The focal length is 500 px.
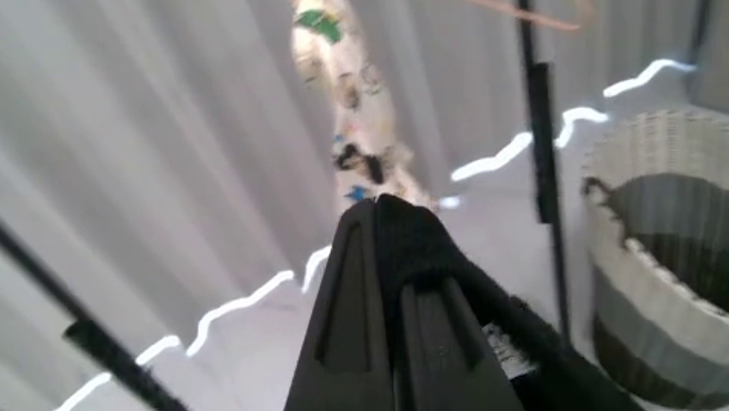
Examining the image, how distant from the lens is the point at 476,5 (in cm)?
147.7

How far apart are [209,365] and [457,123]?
1081mm

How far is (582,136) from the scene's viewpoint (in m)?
1.773

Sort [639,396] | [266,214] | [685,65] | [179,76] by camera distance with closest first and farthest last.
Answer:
[639,396]
[179,76]
[266,214]
[685,65]

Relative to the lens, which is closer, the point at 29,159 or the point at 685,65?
the point at 29,159

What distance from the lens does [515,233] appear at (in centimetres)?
151.5

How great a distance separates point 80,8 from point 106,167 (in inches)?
14.80

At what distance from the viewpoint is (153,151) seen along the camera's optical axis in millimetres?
1275

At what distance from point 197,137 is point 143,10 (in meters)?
0.330

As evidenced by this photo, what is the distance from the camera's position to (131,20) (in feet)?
3.661

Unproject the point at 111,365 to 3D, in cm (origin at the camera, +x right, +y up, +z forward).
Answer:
(-34.2, -21.6, 64.7)

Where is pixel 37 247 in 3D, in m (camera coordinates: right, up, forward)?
(-0.847, -0.107, 1.241)

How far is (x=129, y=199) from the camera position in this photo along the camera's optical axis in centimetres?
130.8

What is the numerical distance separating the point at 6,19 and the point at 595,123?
5.683ft

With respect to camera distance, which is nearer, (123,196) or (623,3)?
(123,196)

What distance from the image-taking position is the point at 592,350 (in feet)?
3.789

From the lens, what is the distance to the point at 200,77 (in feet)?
4.078

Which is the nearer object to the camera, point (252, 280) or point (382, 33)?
point (382, 33)

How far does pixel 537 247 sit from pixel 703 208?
431 millimetres

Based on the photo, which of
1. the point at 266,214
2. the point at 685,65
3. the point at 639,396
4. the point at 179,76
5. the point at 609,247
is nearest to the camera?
the point at 609,247

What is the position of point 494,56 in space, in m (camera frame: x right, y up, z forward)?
(0.394, 0.456, 1.586)

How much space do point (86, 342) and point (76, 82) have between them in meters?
0.748

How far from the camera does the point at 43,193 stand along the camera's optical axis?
1.192 meters
